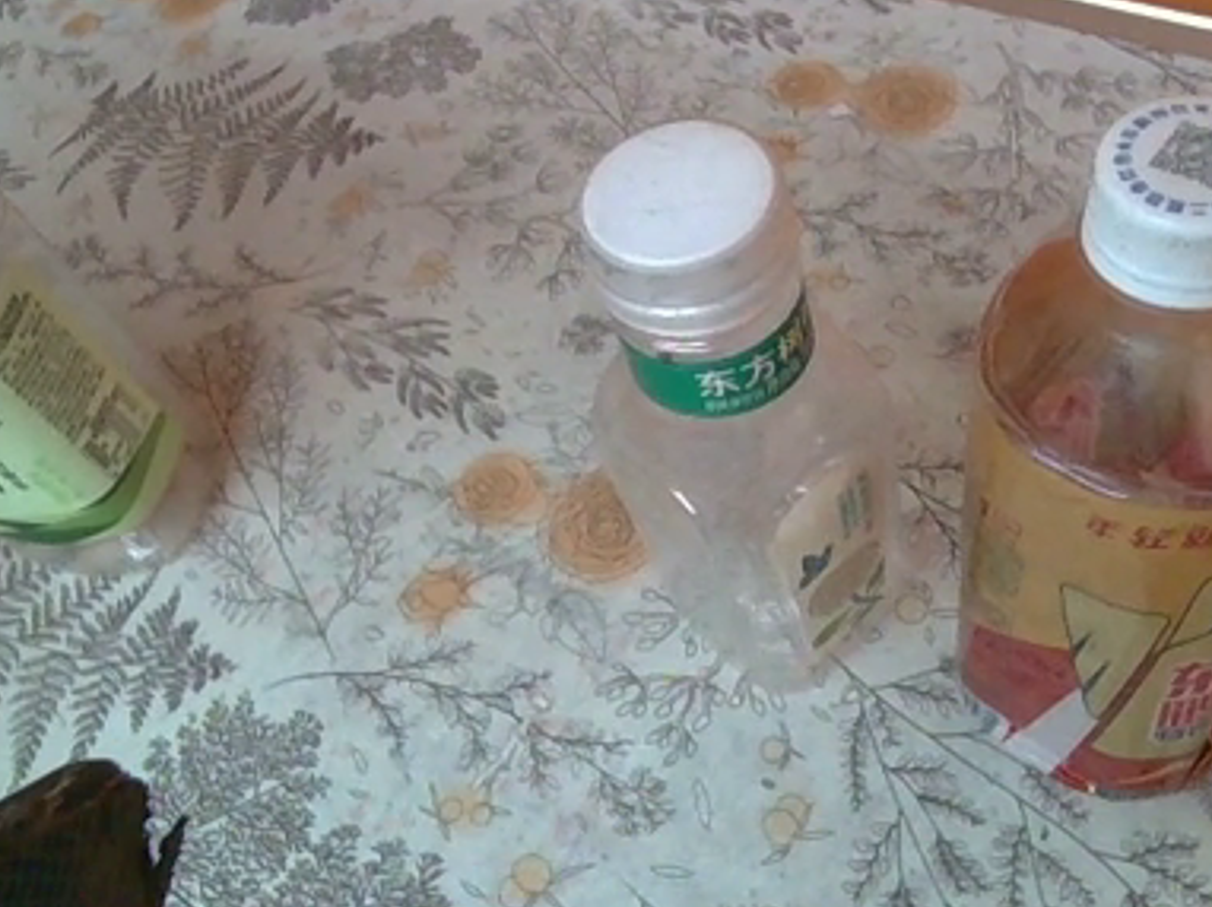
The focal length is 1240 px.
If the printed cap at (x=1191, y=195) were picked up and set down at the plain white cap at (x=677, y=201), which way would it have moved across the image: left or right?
Left
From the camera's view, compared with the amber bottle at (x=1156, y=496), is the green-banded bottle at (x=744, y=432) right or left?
Left
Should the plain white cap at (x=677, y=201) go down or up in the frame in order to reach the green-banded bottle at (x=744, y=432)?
Down
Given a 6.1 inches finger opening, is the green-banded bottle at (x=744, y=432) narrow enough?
Yes
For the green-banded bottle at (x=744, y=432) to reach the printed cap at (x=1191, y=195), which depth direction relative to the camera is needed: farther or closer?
Closer
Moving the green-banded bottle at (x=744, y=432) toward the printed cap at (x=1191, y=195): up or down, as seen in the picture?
Up
